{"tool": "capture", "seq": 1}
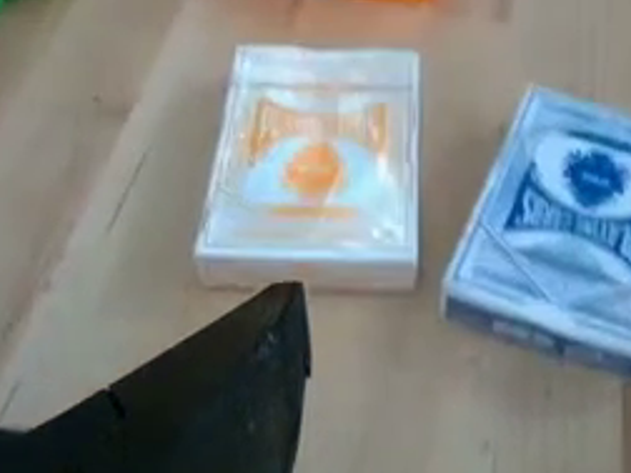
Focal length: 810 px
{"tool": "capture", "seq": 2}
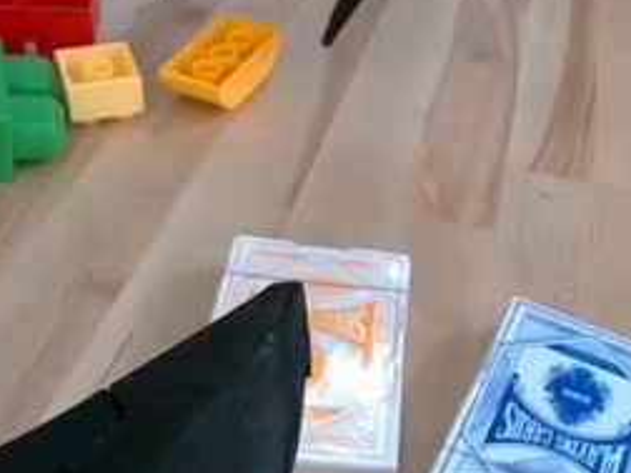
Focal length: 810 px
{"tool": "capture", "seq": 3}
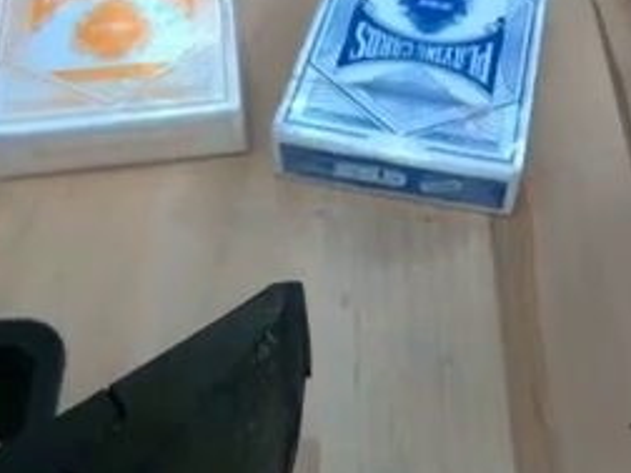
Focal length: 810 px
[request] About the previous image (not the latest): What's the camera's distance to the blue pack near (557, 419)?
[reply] 10.2 in.
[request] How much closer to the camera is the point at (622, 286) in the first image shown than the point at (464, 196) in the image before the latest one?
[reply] 5.2 in.
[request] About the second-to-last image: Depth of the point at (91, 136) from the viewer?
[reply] 15.1 in.
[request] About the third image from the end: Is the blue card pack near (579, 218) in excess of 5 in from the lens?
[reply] Yes.
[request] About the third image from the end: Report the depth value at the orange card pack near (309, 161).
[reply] 10.6 in.
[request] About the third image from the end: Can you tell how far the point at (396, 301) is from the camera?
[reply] 10.2 in.
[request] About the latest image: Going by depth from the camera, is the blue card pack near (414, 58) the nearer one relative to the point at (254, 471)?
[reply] No.
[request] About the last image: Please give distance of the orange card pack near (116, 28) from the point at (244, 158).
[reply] 2.0 in.
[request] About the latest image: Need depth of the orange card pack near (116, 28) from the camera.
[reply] 9.3 in.
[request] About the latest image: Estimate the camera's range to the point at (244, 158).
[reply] 9.2 in.
